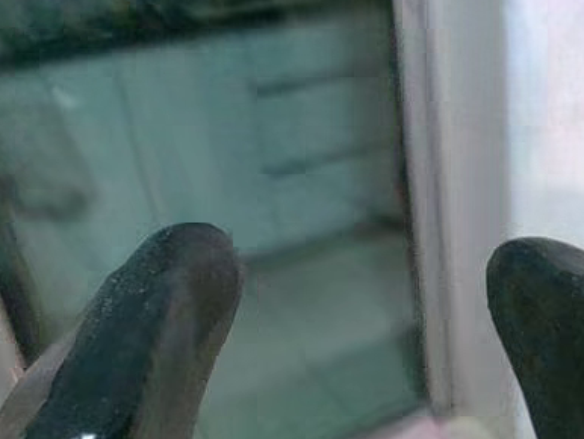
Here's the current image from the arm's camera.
Between point x=212, y=324 and point x=451, y=67, the lens is nearest to point x=212, y=324.
In camera coordinates, point x=557, y=182 has a depth of 0.929 m.
In the depth comparison of point x=34, y=61 and point x=307, y=9, the closer one is point x=34, y=61.
Seen from the camera, point x=434, y=429 lies at a depth of 1.083 m.
The straight-line distance between point x=434, y=429 and point x=67, y=179 is 0.736 m.
